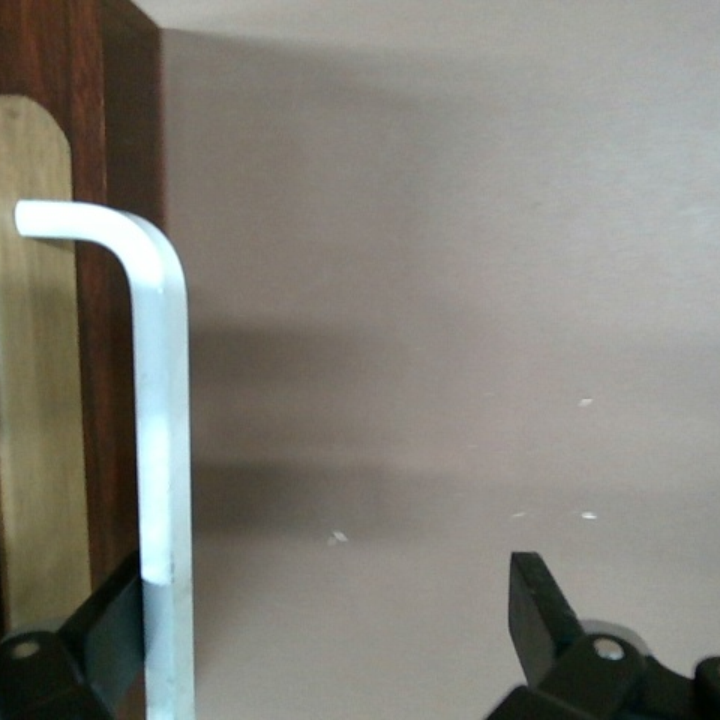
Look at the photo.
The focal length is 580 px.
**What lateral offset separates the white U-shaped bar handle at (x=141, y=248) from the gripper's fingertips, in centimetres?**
3.8 to the left

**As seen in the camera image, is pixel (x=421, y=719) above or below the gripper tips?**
below

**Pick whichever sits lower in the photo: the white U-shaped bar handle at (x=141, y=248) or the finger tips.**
the finger tips

